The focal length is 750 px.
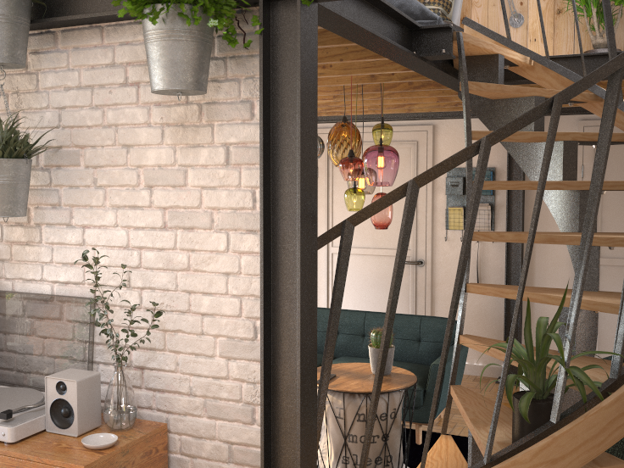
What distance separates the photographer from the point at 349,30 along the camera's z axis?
9.05 ft

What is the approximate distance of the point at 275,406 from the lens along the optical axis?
240 centimetres

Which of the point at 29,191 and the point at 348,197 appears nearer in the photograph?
the point at 29,191

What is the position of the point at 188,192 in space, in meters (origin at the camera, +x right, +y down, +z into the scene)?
(-0.42, -0.14, 2.52)

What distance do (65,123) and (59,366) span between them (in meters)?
0.89

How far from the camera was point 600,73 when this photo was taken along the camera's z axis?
7.76ft

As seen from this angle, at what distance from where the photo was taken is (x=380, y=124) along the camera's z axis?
183 inches

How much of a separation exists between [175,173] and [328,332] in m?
0.75

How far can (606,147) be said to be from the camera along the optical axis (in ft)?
7.88

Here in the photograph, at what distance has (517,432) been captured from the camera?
2588 mm

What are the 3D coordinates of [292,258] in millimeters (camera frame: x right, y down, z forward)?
(-62, 75, 2342)

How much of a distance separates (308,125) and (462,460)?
1615 mm

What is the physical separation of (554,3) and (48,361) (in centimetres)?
534

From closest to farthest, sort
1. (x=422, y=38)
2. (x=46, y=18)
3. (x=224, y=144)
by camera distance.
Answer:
(x=224, y=144) < (x=46, y=18) < (x=422, y=38)

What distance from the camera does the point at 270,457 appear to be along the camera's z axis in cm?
241

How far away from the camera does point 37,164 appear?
9.12 ft

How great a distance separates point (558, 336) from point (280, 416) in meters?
0.94

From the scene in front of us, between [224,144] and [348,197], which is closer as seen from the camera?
[224,144]

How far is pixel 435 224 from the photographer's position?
7.02 m

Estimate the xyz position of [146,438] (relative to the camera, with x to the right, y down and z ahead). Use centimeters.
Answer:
(-55, 68, 247)

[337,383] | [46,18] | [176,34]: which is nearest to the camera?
[176,34]

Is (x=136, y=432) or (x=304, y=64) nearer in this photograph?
(x=304, y=64)

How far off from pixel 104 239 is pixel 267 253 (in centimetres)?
69
